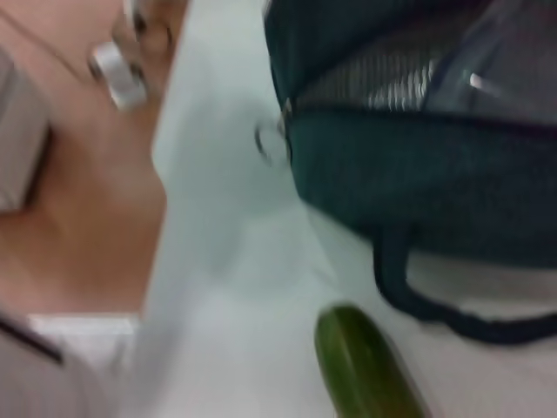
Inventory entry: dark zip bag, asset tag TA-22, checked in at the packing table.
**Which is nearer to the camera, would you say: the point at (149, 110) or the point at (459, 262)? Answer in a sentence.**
It looks like the point at (459, 262) is nearer.

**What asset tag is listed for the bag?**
TA-22

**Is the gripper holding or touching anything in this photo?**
No gripper fingers can be clearly seen, and nothing appears to be held.

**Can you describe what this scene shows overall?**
A dark bag with an open top and a strap handle sits on a white surface, with a green, cucumber-like item near it. Beyond the edge of the surface is a brownish floor with a small white object and a cord. The picture is blurry.

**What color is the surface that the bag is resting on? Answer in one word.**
White

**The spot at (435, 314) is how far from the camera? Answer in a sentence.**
The camera is 11.3 inches from the spot at (435, 314).

